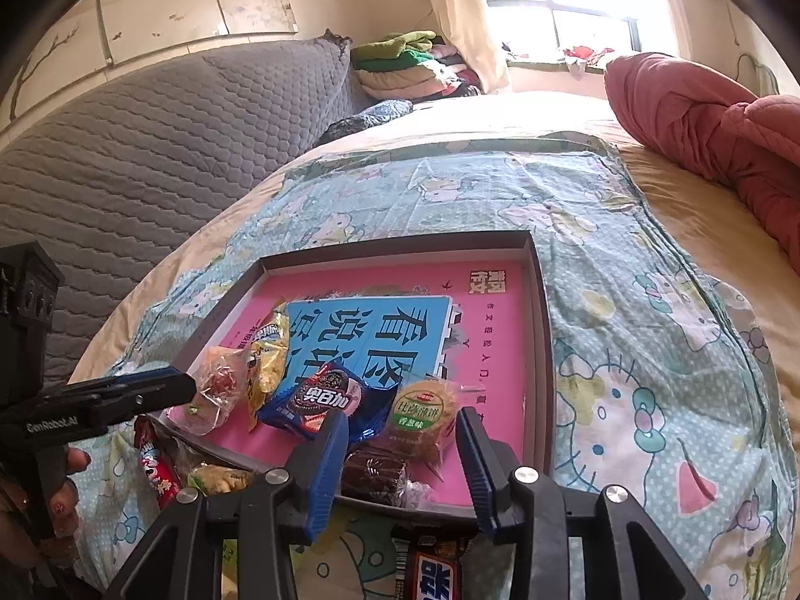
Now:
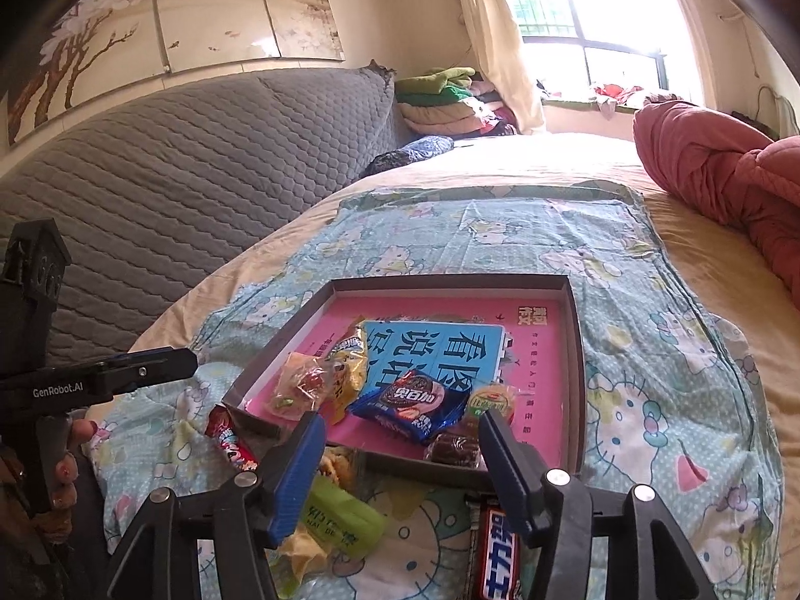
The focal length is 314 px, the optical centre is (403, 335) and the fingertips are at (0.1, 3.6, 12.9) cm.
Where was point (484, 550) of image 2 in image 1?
out of view
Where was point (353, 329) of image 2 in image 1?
[273, 313]
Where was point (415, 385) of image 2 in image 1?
[329, 384]
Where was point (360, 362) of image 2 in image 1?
[276, 354]
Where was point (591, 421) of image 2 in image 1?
[564, 423]
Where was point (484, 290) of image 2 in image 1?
[431, 254]
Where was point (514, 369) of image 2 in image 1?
[462, 353]
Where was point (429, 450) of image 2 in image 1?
[340, 473]
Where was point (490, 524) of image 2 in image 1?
[419, 574]
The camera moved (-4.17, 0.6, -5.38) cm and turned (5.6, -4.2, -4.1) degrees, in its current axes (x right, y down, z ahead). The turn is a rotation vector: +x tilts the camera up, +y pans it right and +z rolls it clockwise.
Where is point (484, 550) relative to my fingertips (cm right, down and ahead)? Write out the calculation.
Same point in image 1: out of view, so can't triangulate
Depth ≈ 13.6 cm
Right of the camera ≈ 4.3 cm
Down from the camera ≈ 11.5 cm
Offset = (right, down, depth) − fingertips = (4.3, 11.5, 13.6) − (0.1, 3.6, 12.9) = (4.2, 7.9, 0.7) cm
Would the fingertips close on that exact spot? no
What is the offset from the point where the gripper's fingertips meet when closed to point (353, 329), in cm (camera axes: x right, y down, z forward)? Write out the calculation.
Same point in image 1: (273, 313)
Lens distortion: too large to triangulate
Depth ≈ 31.0 cm
Right of the camera = (x − centre x) × depth / focal length = (353 − 403) × 31.0 / 314 = -4.9 cm
Down from the camera = (y − centre y) × depth / focal length = (329 − 335) × 31.0 / 314 = -0.6 cm
Offset = (right, down, depth) − fingertips = (-4.9, -0.6, 31.0) − (0.1, 3.6, 12.9) = (-5.0, -4.2, 18.1) cm
Would the fingertips close on that exact spot? no
